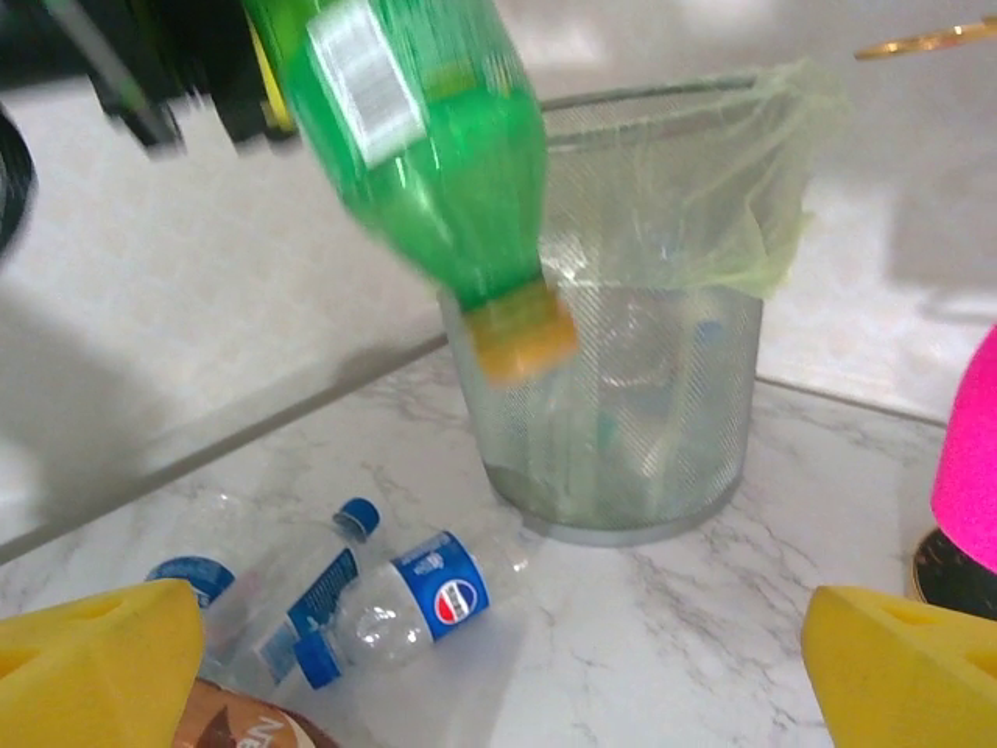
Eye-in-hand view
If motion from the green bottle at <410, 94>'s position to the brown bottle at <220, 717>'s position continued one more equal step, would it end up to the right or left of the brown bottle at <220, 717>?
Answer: Left.
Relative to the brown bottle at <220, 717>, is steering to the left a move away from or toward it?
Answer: Toward.
